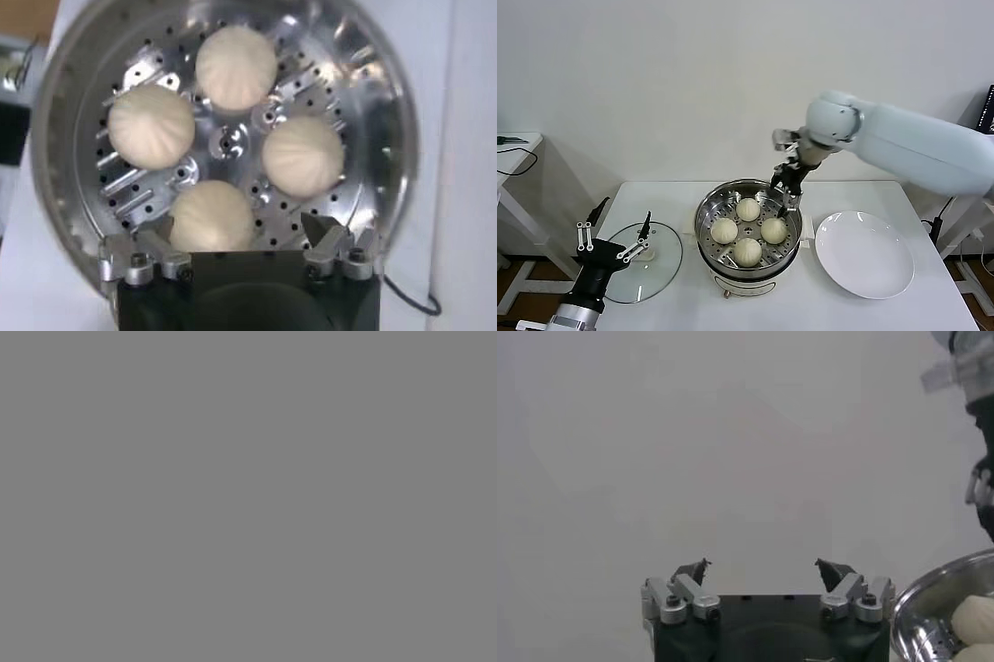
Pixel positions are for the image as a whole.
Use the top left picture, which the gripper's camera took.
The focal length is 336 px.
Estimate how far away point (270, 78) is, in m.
0.298
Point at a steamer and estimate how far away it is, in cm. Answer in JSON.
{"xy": [55, 139], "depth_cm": 26.6}
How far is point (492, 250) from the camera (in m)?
0.495
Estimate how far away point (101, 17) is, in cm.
27.1
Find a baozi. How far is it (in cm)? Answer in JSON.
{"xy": [237, 66], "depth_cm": 28.7}
